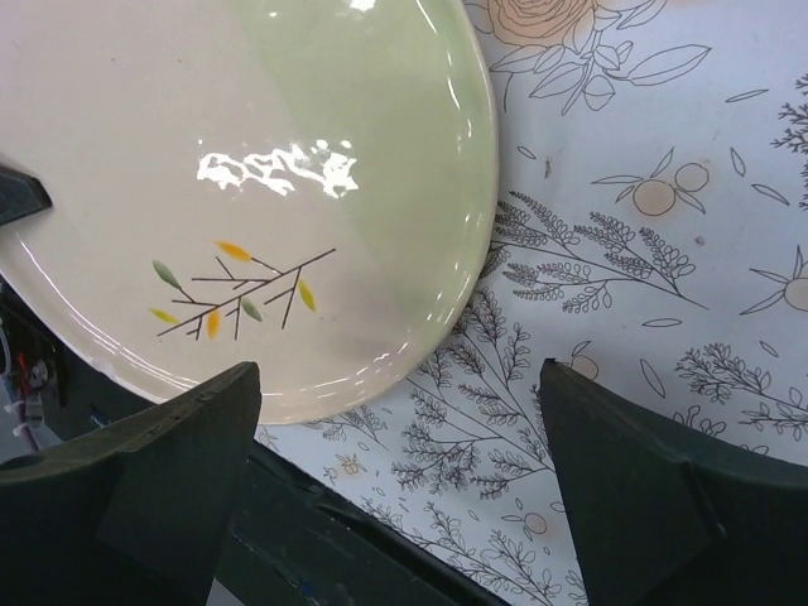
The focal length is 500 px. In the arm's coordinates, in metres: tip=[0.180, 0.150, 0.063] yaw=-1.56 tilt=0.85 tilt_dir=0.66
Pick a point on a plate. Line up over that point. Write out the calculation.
Plate: at (268, 171)
Where the gripper would land: (477, 332)
Gap right in the picture ≈ -0.065 m
Gap up in the picture ≈ 0.060 m
Picture right, in the arm's axes = (cos(yaw), sin(yaw)) = (cos(-1.56), sin(-1.56)) = (0.011, -1.000)
Picture up, in the arm's axes = (-sin(yaw), cos(yaw)) = (1.000, 0.011)
Move = gap right · picture right + gap up · picture up = -0.065 · (0.011, -1.000) + 0.060 · (1.000, 0.011) = (0.059, 0.066) m
Goal = tip + move = (0.180, 0.150) + (0.059, 0.066) = (0.239, 0.216) m
Distance to move = √(0.059² + 0.066²) = 0.089 m
Lined up before moving (within 0.02 m)? 0.089 ≥ 0.02, so no
